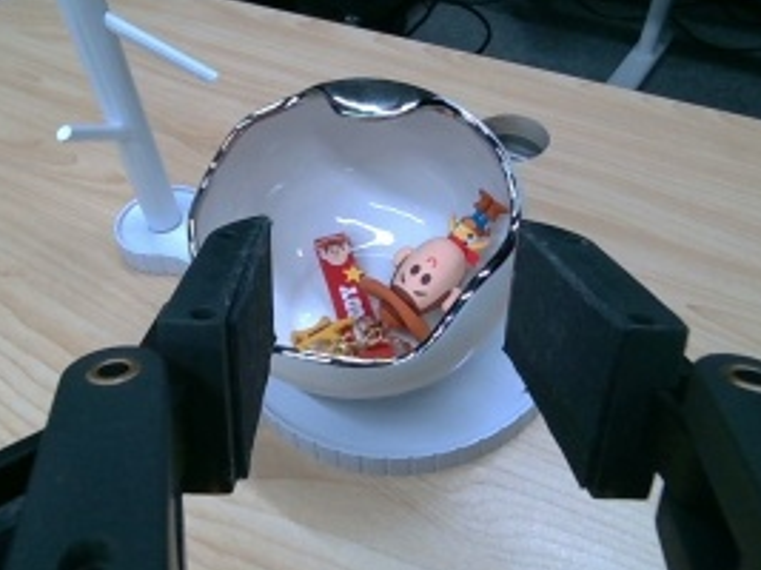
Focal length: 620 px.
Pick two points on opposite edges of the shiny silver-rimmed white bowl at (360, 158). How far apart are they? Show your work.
Real size ≈ 13.1 cm
Opposite edges: (294, 98), (441, 378)
Apparent size = √((441 - 294)² + (378 - 98)²) = 316 px
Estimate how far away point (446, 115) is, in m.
0.25
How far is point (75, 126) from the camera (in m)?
0.26
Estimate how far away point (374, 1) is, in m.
1.62
